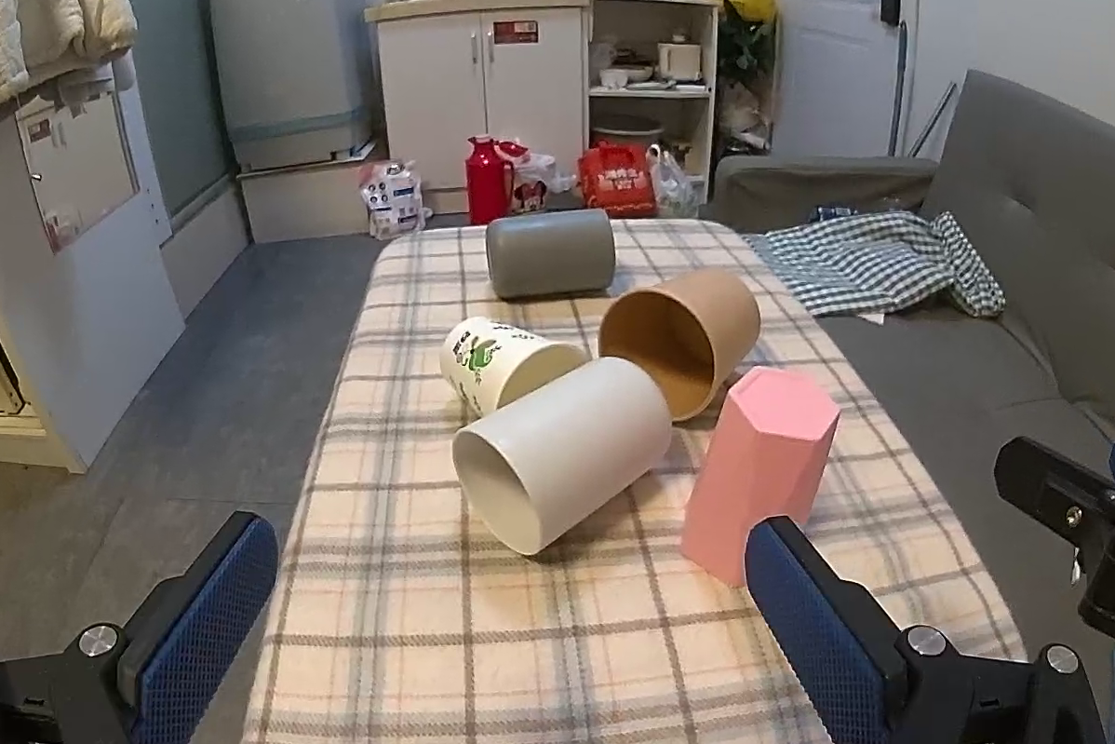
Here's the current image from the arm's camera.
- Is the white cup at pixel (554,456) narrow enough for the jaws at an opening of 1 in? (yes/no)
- No.
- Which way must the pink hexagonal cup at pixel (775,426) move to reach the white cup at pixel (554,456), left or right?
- Left.
